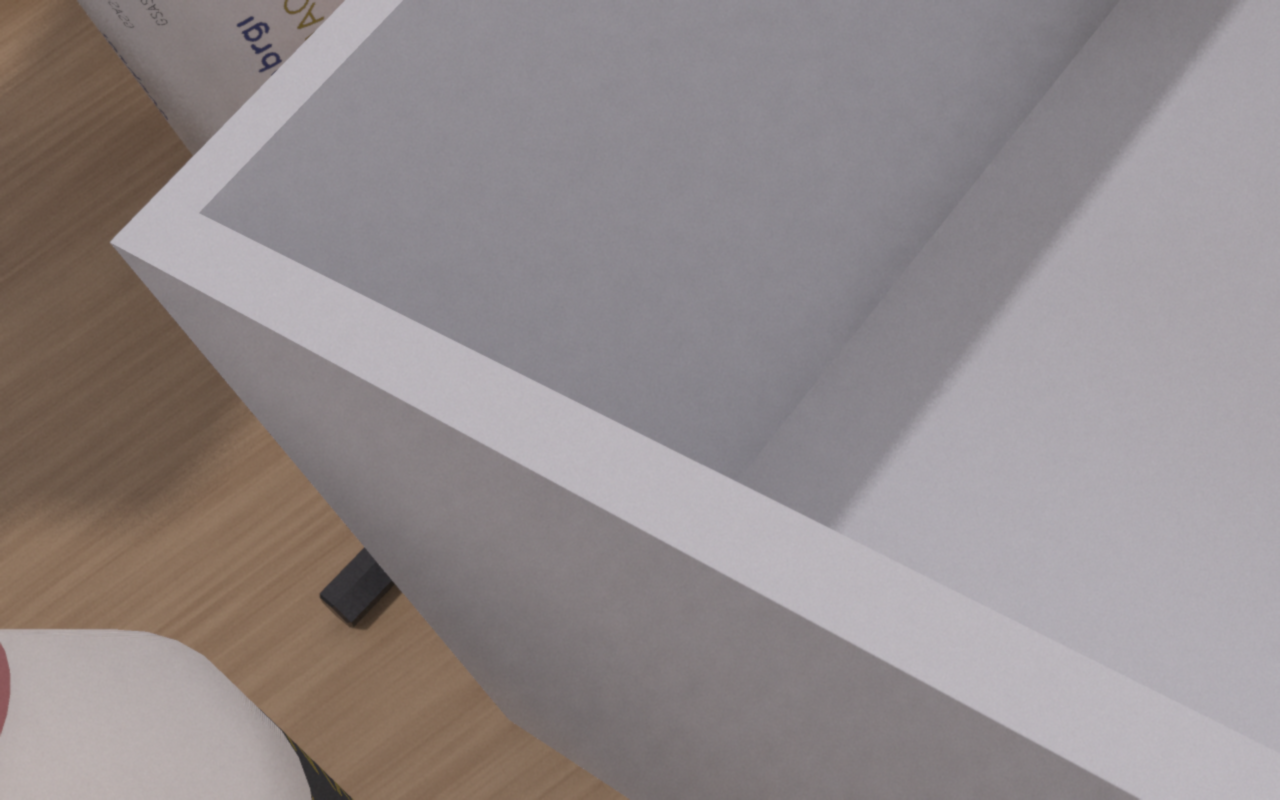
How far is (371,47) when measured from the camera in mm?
235

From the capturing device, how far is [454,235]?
0.26 meters

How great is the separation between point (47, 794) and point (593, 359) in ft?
0.38

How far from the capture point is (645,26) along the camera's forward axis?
270mm

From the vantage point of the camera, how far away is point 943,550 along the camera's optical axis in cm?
30.4

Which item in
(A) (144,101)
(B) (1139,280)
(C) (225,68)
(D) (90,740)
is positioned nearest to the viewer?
(D) (90,740)

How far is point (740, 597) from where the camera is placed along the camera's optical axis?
6.79 inches

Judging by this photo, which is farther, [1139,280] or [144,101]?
[144,101]

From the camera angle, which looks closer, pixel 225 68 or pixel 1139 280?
pixel 1139 280

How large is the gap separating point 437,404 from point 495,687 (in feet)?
0.38

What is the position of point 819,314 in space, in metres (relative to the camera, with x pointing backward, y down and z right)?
(-0.326, -0.014, 0.030)

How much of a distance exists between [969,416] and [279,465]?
132 mm

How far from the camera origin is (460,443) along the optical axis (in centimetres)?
19.4

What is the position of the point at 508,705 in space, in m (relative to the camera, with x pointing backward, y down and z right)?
(-0.305, 0.048, -0.021)

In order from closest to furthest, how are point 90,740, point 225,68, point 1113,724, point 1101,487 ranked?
point 1113,724, point 90,740, point 1101,487, point 225,68

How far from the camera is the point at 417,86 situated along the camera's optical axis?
9.57 inches

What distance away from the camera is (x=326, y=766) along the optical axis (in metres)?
0.32

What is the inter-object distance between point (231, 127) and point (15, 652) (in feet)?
0.22

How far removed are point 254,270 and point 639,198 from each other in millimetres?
80

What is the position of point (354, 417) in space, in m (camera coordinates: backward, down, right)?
(-0.216, 0.002, -0.032)

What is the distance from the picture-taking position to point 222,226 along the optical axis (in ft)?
0.73

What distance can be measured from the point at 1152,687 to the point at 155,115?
0.27m

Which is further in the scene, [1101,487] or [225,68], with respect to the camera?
[225,68]
